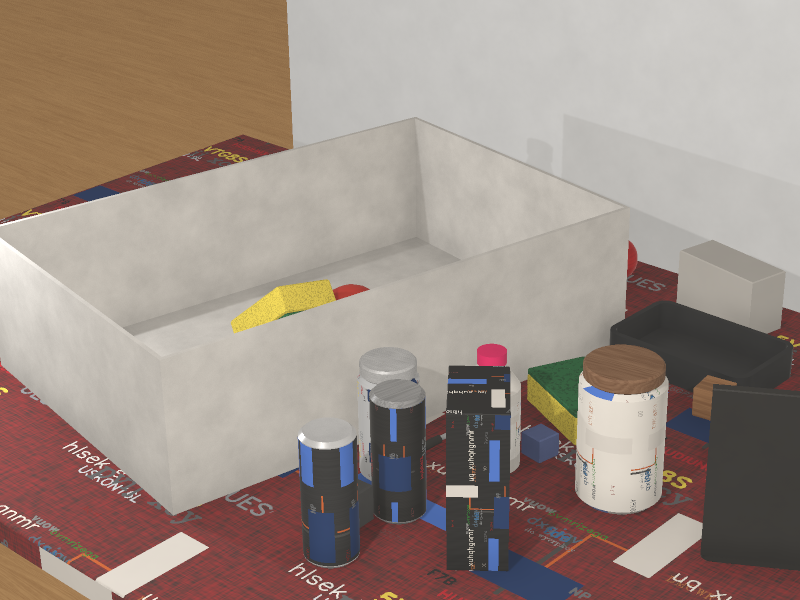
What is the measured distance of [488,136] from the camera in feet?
7.857

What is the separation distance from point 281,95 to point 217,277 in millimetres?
3326

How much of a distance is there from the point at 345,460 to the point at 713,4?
2.966 ft

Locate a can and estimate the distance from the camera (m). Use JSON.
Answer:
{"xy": [329, 492], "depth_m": 1.471}

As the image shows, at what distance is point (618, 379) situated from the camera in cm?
152.4

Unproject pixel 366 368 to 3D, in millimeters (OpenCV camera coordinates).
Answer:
(-32, 66, 1590)

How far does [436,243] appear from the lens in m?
2.165

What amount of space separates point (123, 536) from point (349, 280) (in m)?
0.604

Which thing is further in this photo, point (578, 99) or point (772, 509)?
point (578, 99)

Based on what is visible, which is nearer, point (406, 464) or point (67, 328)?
point (406, 464)

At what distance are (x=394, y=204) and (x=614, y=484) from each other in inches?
27.46

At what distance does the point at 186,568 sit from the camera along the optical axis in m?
1.514

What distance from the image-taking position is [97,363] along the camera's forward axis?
5.408 ft

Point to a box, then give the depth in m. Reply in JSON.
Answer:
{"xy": [478, 468], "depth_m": 1.456}

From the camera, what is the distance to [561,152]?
7.579ft

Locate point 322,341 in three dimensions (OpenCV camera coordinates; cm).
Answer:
(-7.7, 4.1, 163.5)

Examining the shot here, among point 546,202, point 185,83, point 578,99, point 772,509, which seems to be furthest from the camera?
point 185,83

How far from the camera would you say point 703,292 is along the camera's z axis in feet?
6.402

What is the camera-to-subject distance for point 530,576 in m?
1.494
